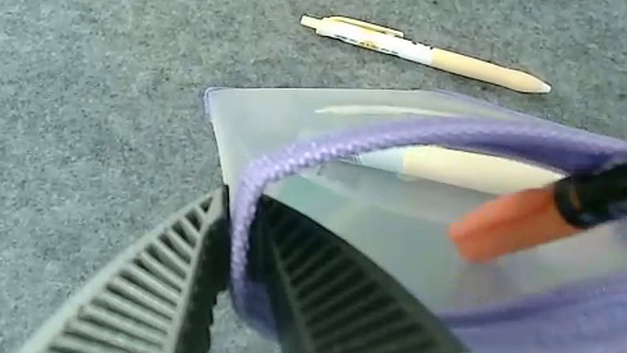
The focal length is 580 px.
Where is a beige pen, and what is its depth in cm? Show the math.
Position in the image: (421, 53)
Edge pixels: (302, 17), (549, 88)
Size in pixels = √((549 - 302)² + (88 - 17)²) = 257 px
Actual size ≈ 14.5 cm
Distance from the camera = focal length · actual size / size in pixels = 580 · 14.5 / 257 = 32.7 cm
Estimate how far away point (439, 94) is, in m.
0.322
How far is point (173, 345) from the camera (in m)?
0.086
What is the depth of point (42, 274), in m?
0.270
